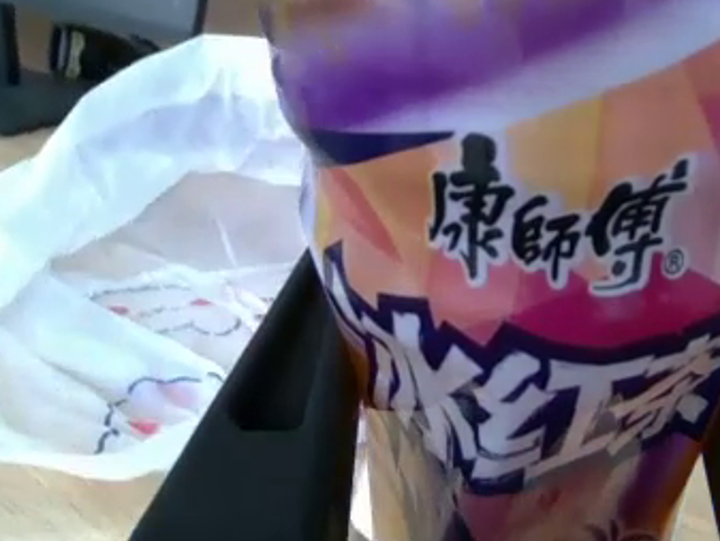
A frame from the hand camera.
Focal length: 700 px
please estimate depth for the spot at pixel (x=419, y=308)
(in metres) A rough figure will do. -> 0.08
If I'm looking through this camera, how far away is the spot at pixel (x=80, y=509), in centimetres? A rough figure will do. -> 29
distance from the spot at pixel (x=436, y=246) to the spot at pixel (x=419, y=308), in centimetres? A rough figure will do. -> 1
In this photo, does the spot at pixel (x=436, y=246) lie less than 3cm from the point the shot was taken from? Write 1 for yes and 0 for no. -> 0
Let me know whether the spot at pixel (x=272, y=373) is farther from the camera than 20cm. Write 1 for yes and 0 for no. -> 0
